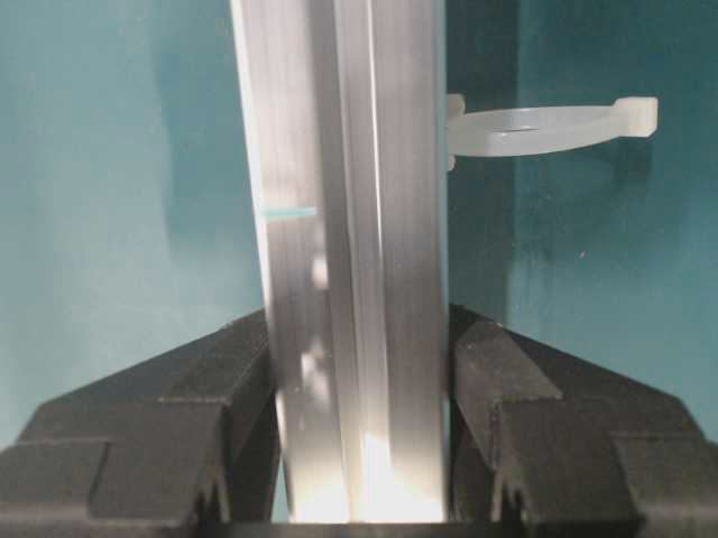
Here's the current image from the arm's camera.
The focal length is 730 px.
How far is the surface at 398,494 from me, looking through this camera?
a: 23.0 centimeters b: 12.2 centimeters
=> b
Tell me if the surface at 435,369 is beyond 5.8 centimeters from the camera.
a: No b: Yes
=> b
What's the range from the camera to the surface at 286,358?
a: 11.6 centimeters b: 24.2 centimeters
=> a
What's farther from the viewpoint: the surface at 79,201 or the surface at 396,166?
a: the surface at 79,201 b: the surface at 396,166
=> a
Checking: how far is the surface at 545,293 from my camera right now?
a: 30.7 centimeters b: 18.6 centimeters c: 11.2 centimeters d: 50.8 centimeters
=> b
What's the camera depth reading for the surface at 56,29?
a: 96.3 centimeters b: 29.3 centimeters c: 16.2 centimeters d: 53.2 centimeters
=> c
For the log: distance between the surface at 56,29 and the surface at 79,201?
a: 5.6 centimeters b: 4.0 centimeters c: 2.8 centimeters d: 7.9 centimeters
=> b
